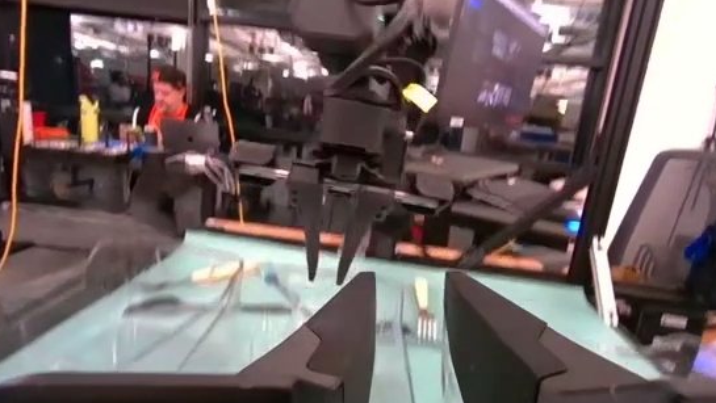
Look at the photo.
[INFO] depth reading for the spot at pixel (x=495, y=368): 7.1 centimetres.
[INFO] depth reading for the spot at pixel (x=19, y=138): 204.2 centimetres.
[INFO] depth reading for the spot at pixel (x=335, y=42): 31.7 centimetres.
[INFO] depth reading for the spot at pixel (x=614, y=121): 70.0 centimetres.
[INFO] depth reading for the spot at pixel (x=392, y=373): 46.8 centimetres.
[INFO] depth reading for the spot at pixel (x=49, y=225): 330.4 centimetres.
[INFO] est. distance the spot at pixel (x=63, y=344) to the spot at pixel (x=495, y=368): 52.4 centimetres.
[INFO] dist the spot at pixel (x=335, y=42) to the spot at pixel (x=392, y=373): 34.9 centimetres.
